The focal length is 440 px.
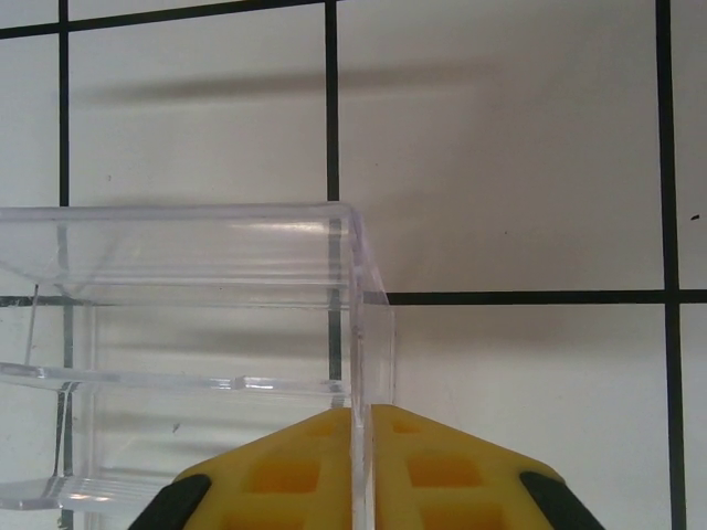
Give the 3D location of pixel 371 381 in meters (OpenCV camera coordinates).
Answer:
(0.006, 0.033, 0.129)

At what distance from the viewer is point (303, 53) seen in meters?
0.14

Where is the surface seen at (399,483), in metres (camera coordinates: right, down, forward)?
(0.007, 0.030, 0.061)

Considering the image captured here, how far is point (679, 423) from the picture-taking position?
12.5 centimetres

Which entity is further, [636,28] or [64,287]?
[64,287]

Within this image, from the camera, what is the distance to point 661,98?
0.13 meters

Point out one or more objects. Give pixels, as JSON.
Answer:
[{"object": "clear tray", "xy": [221, 237]}]

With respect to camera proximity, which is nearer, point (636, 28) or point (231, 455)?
point (231, 455)

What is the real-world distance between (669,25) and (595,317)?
8.8 centimetres

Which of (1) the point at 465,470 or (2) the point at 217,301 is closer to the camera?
(1) the point at 465,470

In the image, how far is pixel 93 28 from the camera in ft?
0.51

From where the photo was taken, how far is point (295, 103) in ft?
0.47

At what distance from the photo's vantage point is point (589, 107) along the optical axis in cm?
13.0

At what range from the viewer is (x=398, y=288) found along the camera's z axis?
0.14 m

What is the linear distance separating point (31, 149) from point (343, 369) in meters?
0.14

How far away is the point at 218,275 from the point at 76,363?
0.208ft

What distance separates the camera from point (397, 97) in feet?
0.46

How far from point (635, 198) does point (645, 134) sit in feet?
0.06
